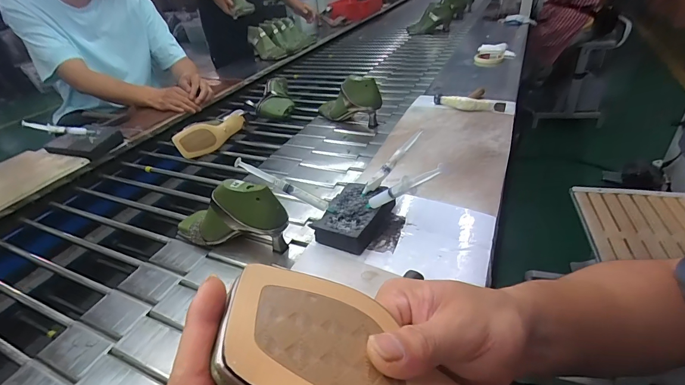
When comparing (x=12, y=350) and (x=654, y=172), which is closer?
(x=12, y=350)

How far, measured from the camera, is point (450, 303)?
21.2cm

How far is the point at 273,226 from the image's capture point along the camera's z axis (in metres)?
0.561

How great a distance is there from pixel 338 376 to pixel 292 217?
20.59 inches

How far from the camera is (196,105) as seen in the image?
3.795 ft

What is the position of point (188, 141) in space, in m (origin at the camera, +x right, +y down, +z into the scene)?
(-0.397, -0.131, 0.916)

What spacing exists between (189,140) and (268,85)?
0.374 metres

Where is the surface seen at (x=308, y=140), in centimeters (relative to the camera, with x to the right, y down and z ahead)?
(-9.4, -14.1, 97.6)

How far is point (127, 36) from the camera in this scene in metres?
1.355

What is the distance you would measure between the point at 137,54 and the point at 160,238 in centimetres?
104.4

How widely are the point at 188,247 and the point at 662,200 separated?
3.788ft

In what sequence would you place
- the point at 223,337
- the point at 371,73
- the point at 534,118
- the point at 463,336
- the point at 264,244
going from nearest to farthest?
1. the point at 223,337
2. the point at 463,336
3. the point at 264,244
4. the point at 371,73
5. the point at 534,118

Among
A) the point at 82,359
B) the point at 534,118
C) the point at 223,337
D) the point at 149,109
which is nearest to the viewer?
the point at 223,337

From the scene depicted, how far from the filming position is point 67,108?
4.698 ft

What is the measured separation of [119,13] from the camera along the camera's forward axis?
4.344 ft

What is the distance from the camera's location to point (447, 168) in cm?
65.2

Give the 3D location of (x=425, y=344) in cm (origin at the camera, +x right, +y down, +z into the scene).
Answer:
(4.3, 7.9, 18.4)

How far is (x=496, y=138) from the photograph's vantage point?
0.746 metres

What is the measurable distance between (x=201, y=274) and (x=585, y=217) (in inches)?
36.62

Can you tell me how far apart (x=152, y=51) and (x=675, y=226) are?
1.776 metres

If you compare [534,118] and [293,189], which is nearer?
[293,189]

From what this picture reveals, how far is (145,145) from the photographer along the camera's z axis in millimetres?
1068

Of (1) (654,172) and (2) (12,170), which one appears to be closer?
(2) (12,170)
